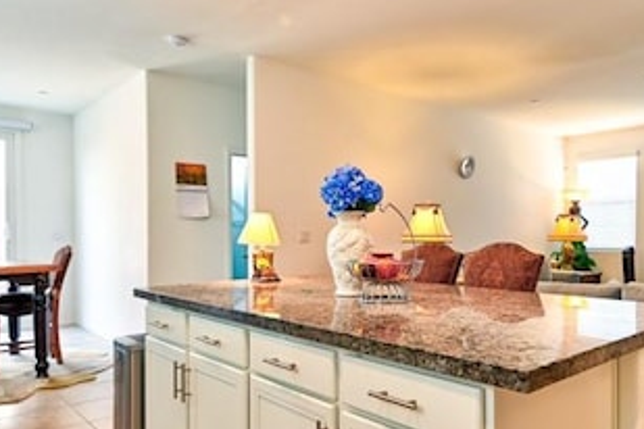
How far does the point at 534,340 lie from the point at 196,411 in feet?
4.80

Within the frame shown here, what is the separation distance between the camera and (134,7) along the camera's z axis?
379cm

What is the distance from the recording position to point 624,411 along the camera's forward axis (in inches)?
55.6

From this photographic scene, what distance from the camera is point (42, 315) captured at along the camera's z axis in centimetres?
460

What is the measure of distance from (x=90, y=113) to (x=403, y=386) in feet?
20.8

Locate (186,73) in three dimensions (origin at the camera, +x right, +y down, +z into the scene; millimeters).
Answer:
(-1224, -1307, 5435)

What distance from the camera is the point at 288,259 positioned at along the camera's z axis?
16.0ft

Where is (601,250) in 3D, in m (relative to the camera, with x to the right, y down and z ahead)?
(4.07, 0.54, 7.43)

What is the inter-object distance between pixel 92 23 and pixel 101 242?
9.47ft

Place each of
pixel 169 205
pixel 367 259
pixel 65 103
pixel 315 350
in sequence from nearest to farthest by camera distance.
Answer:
pixel 315 350 → pixel 367 259 → pixel 169 205 → pixel 65 103

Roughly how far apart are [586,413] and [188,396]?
1563mm

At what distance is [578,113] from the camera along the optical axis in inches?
254

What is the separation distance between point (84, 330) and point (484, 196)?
5.05 m

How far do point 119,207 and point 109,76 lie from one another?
1.29 metres

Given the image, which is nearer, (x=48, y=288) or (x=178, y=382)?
(x=178, y=382)

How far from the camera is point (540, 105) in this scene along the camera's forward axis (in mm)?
6118

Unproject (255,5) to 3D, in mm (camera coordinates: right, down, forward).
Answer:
(-392, -1333, 3669)

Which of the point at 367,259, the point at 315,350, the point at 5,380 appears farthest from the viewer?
the point at 5,380

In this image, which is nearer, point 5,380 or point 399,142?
point 5,380

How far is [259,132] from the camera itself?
469cm

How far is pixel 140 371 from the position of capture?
2.75 m

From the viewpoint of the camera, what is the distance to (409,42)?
13.8 feet
